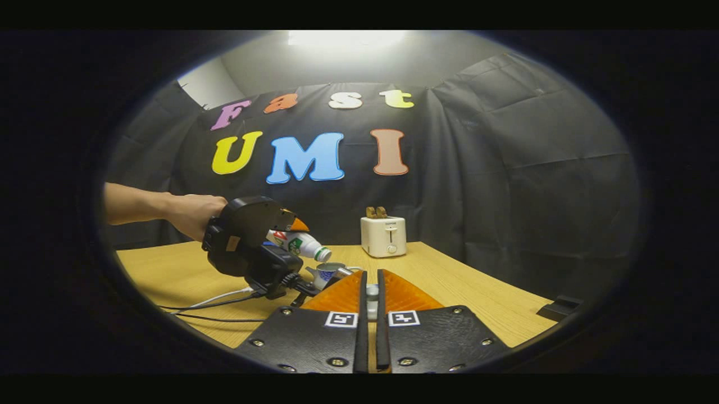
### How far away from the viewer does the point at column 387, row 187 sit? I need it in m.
approximately 0.76 meters

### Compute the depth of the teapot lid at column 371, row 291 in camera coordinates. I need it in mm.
approximately 106 millimeters

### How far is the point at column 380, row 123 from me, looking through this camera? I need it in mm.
approximately 735 millimeters

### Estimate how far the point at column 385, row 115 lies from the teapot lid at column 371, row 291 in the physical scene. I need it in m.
approximately 0.91 meters

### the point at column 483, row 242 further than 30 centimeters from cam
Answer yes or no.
yes

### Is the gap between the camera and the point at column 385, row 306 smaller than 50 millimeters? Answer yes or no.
no

